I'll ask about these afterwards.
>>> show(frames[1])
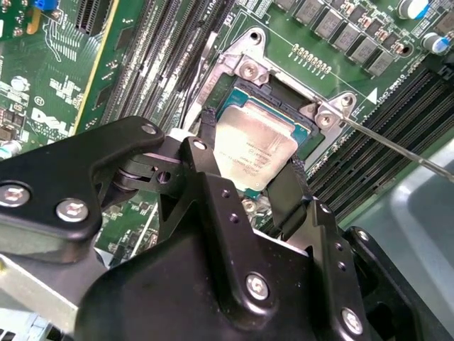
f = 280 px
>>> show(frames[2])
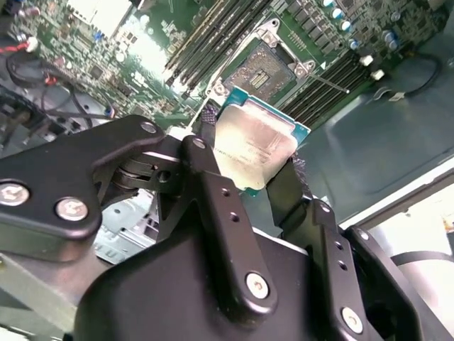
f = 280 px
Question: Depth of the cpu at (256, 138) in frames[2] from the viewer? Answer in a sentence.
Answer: In camera coordinates, the cpu at (256, 138) in frames[2] has a depth of 14.1 centimetres.

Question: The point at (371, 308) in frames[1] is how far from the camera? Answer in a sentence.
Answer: The photo places the point at (371, 308) in frames[1] at a depth of 9.3 centimetres.

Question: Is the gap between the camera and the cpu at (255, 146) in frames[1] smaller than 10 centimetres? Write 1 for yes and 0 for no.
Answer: 0

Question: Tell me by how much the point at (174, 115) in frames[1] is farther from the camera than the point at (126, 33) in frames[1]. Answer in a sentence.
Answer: How much farther the point at (174, 115) in frames[1] is than the point at (126, 33) in frames[1] from the camera: 3.3 centimetres.

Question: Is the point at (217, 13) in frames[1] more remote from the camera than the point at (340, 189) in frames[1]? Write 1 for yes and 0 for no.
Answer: 0

